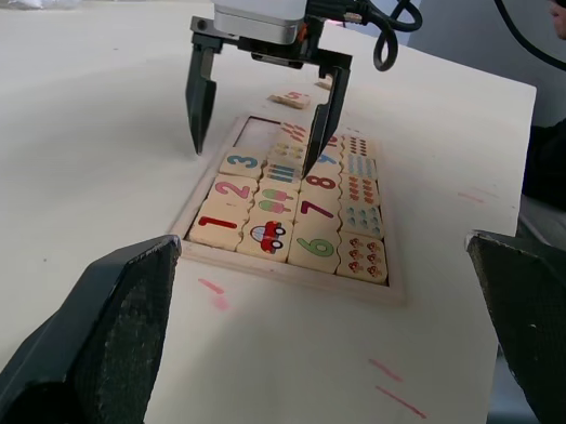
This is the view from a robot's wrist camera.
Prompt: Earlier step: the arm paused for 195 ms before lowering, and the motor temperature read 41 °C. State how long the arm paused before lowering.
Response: The arm paused for 195 ms before lowering.

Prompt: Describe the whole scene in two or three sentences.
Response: A wooden tray of number and picture tiles sits on a white table marked with a few red streaks. A gripper with two dark fingers reaches over the tray from the top, and a few loose tiles lie behind it. Two more dark gripper fingers frame the left and right edges of the view.

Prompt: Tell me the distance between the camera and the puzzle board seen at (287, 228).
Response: Close to 0.251 metres.

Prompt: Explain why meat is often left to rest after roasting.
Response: Resting lets the juices settle back through the meat, so less runs out when it is carved.

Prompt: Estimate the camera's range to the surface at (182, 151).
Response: Maybe 0.302 metres.

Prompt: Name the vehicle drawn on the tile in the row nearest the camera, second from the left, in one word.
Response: Car

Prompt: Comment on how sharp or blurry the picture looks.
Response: The picture is a little soft and grainy, but the main details are still readable.

